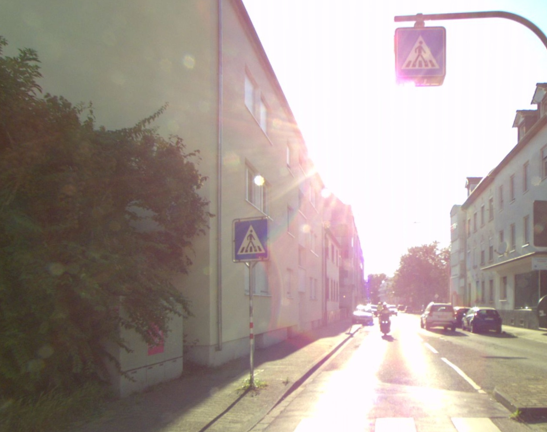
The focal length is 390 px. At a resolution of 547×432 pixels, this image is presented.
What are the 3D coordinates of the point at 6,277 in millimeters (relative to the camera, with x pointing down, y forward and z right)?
(820, 5609, -3096)

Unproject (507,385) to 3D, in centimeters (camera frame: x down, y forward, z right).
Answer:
(492, 993, 698)

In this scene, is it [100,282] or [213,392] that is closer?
[100,282]

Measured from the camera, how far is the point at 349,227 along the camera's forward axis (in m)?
54.5

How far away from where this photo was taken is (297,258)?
19.2m

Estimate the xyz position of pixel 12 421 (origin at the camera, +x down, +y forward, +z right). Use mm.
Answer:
(2699, 5593, -3296)

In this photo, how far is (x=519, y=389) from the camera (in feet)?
30.5

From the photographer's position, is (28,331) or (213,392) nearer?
(28,331)

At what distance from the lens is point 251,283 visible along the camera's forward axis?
12.9 m

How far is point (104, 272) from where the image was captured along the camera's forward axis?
6.49 metres

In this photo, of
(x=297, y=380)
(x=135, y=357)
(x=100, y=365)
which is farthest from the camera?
(x=297, y=380)

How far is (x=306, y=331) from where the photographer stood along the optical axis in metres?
20.6

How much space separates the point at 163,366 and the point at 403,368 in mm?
9712

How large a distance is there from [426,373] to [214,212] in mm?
8911

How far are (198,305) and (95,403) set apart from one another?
11.5ft

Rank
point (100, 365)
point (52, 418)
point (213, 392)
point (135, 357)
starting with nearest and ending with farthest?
1. point (52, 418)
2. point (100, 365)
3. point (135, 357)
4. point (213, 392)

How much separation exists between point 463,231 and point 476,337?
22360mm

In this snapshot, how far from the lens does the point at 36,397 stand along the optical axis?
5609 mm

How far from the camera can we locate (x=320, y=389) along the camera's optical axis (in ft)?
24.8

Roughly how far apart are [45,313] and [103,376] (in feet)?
5.34

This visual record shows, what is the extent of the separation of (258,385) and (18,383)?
12.4 ft

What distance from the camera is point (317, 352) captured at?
12927mm
